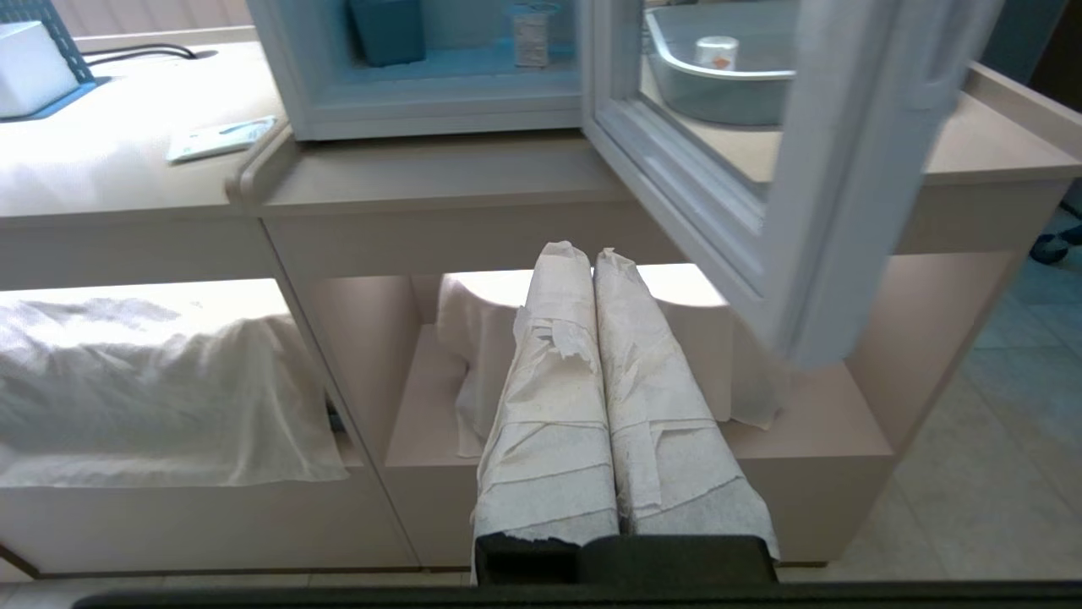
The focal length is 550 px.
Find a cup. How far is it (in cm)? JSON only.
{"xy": [716, 52], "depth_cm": 65.7}
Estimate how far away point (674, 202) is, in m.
0.419
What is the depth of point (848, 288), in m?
0.290
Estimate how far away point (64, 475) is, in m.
0.925
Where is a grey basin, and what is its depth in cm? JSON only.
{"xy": [702, 88], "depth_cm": 63.8}
